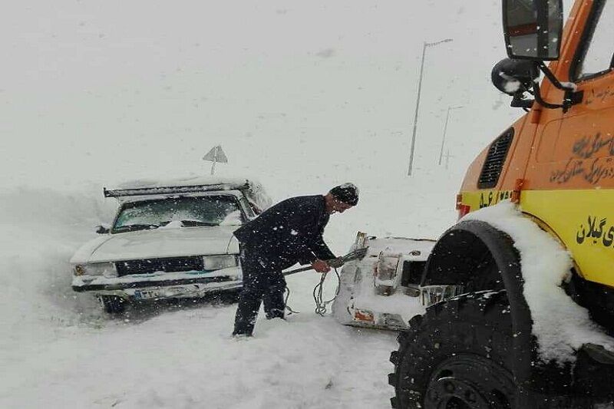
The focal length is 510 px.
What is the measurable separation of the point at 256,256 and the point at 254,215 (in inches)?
99.0

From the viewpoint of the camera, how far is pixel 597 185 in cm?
162

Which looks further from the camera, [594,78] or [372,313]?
[372,313]

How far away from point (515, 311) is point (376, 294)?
9.55 ft

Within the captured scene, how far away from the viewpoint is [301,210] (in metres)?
4.39

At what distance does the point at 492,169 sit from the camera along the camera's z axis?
2.65m

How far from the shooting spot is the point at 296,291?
704cm

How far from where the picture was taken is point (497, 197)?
2.44 metres

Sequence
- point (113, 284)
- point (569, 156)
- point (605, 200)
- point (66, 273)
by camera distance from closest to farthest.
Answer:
point (605, 200), point (569, 156), point (113, 284), point (66, 273)

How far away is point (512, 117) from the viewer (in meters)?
50.2

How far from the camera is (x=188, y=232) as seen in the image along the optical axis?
6094 mm

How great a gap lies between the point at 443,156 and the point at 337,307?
125 feet

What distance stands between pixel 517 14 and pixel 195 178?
5790 millimetres

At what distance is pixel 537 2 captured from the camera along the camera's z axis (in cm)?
167

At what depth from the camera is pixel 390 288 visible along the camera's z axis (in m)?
4.59

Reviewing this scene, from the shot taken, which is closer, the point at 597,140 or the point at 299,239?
the point at 597,140

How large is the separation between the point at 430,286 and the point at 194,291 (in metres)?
3.29

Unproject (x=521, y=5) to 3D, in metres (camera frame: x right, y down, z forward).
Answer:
(0.72, -0.67, 1.71)

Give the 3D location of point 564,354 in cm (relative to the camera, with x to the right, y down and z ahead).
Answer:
(83, 49, 164)

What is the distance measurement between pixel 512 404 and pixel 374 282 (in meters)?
2.79

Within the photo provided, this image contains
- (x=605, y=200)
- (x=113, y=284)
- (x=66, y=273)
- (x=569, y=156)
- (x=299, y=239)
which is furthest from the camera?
(x=66, y=273)

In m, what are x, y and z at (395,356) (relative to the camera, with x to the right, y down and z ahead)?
(0.44, 0.76, 2.52)

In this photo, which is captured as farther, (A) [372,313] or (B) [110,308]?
(B) [110,308]
